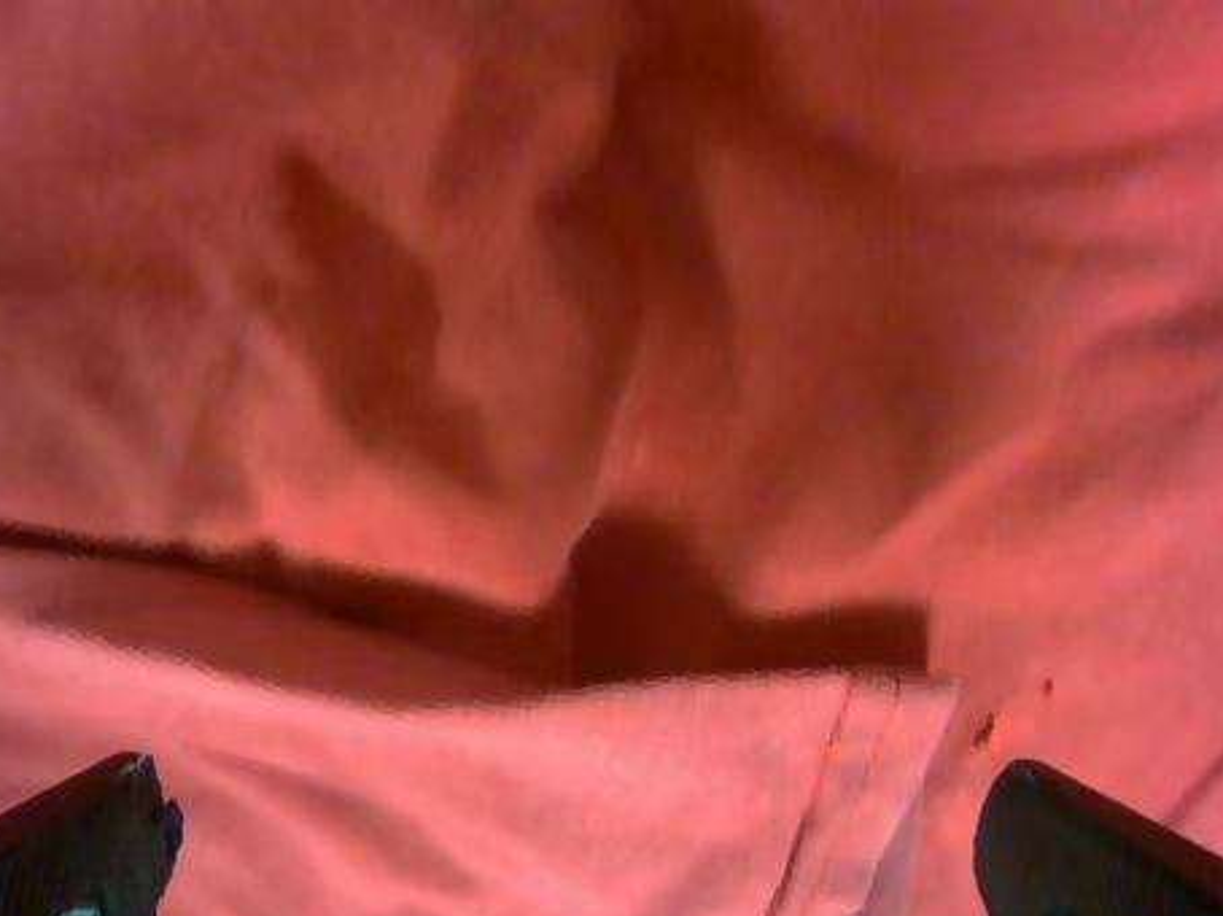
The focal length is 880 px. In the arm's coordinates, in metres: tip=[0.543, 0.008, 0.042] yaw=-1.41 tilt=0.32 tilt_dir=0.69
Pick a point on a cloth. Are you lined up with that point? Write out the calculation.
Cloth: at (370, 367)
Going straight down, the gripper lands at: (608, 698)
Gap right in the picture ≈ -0.036 m
Gap up in the picture ≈ 0.045 m
Picture right, in the arm's axes = (cos(yaw), sin(yaw)) = (cos(-1.41), sin(-1.41)) = (0.160, -0.987)
Picture up, in the arm's axes = (-sin(yaw), cos(yaw)) = (0.987, 0.160)
Move = gap right · picture right + gap up · picture up = -0.036 · (0.160, -0.987) + 0.045 · (0.987, 0.160) = (0.039, 0.043) m
Goal = tip + move = (0.543, 0.008) + (0.039, 0.043) = (0.582, 0.051) m
Distance to move = √(0.039² + 0.043²) = 0.058 m
Lined up (within 0.02 m)? 0.058 ≥ 0.02, so no
